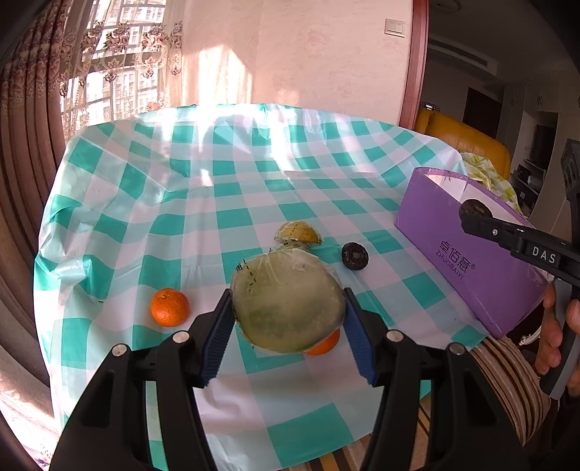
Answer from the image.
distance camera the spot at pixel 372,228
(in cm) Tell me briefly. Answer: The spot at pixel 372,228 sits about 38 cm away.
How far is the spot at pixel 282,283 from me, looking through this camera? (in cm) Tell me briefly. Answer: About 11 cm.
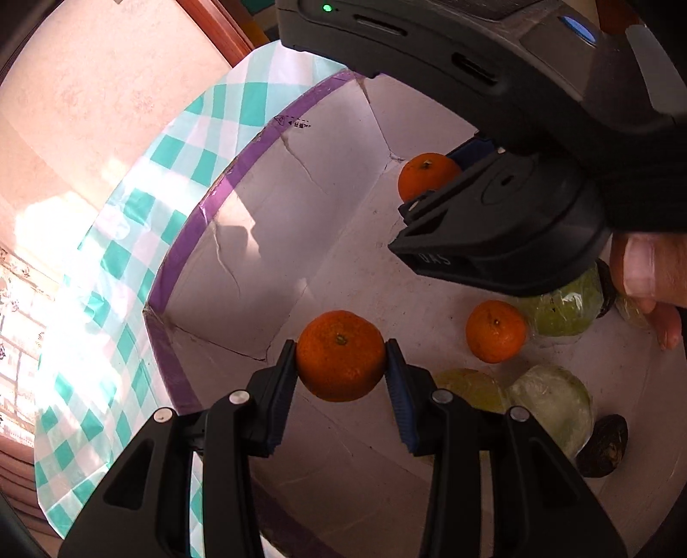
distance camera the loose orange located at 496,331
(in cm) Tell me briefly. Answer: The loose orange located at 496,331 sits about 12 cm away.
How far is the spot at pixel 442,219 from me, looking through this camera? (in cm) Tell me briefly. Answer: About 7 cm.
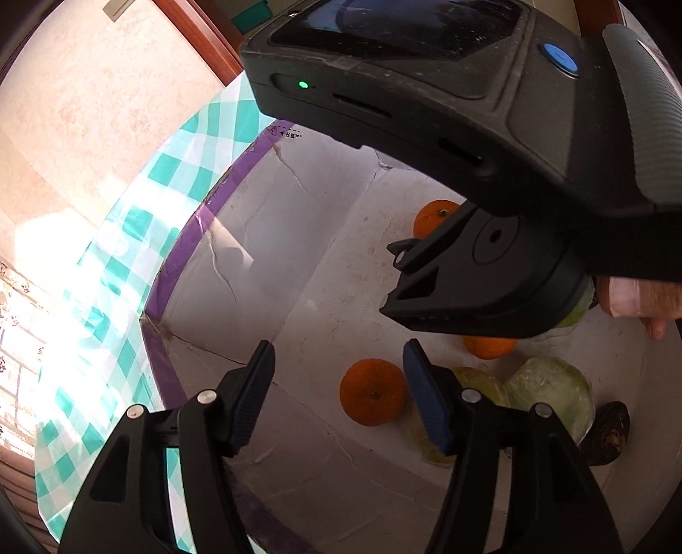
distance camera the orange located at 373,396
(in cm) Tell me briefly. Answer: The orange located at 373,396 sits about 14 cm away.
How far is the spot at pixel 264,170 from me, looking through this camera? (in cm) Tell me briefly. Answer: About 18 cm.
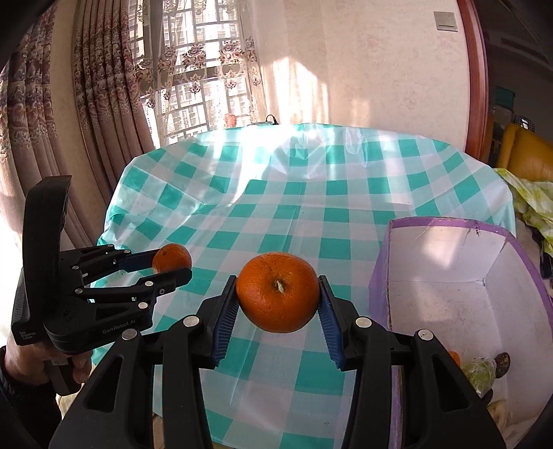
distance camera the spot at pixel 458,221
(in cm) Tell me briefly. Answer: The spot at pixel 458,221 sits about 22 cm away.
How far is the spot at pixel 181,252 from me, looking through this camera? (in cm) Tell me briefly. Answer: About 19 cm.
